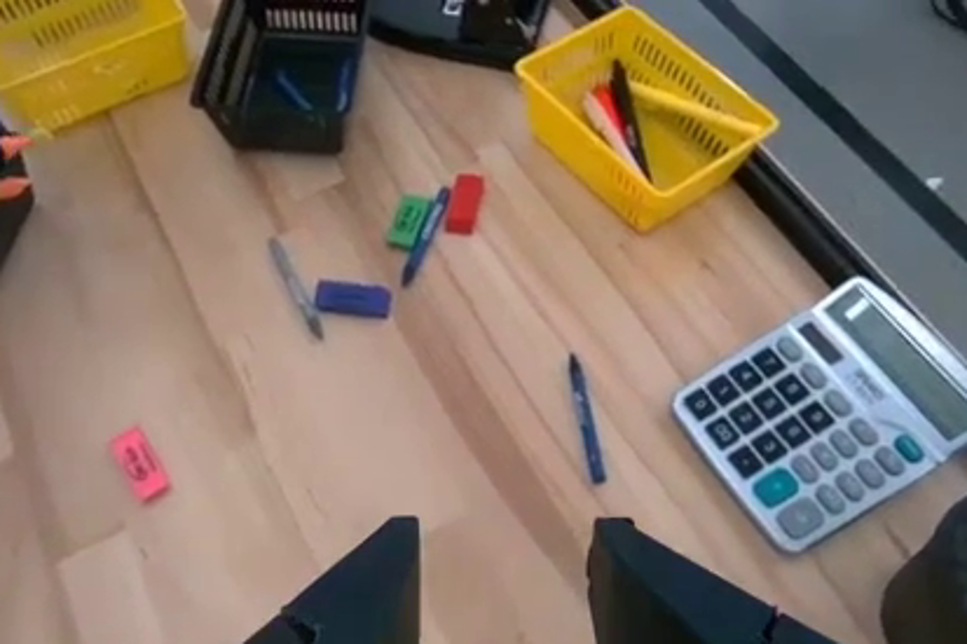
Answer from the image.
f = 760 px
**Determine the axial distance between the fingertips and the blue pen near (574, 366).**
approximately 37.2 cm

**Is the blue pen near (574, 366) leftward or rightward of the gripper?**
right

**What distance along the pointing axis separates the jaws from the pink eraser near (132, 448)?**
approximately 33.2 cm

**left/right distance from the fingertips to the pink eraser near (132, 448)**
left 19.9 cm

